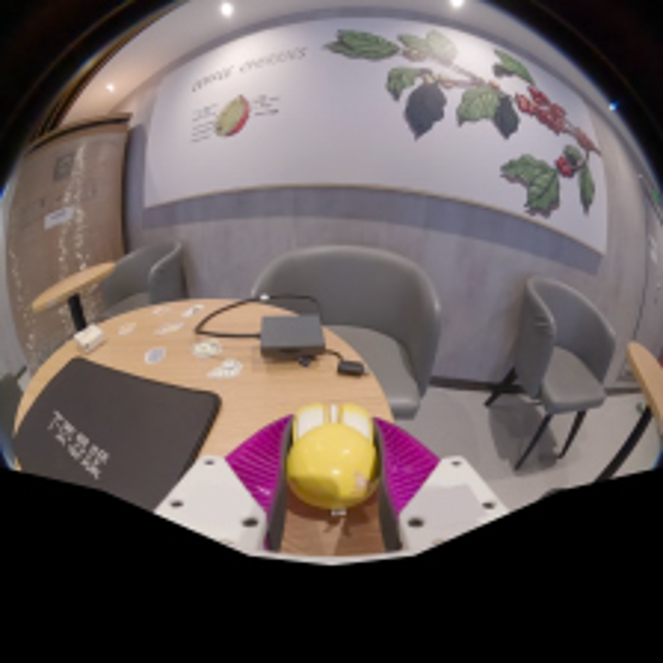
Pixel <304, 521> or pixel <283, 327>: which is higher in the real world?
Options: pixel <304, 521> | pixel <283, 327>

pixel <283, 327>

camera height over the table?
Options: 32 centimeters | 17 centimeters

17 centimeters

